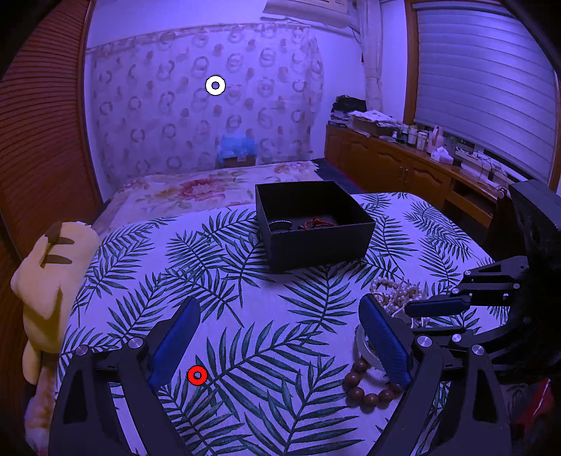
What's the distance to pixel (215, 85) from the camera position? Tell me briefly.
About 154.2 cm from the camera.
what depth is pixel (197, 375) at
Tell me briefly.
14.5 cm or so.
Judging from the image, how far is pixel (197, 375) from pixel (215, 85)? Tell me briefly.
Just about 212.5 cm.
